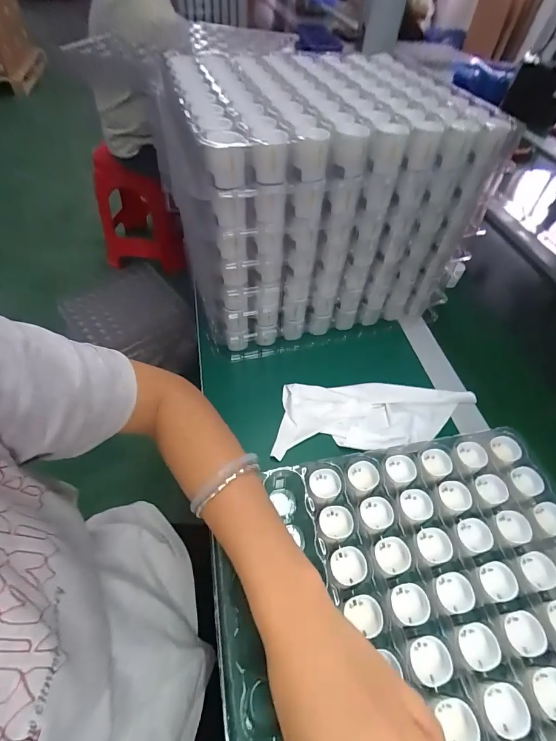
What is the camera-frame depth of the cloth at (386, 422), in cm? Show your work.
Edges: (282, 406), (475, 402)
Real size parallel to the image plane ≈ 23.3 cm
Size in the image = √((475 − 282)² + (406 − 402)²) = 193 px
Focal length ≈ 360 px
Distance from the camera = focal length × real size ÷ size in the image = 360 × 23.3 ÷ 193 = 43.5 cm
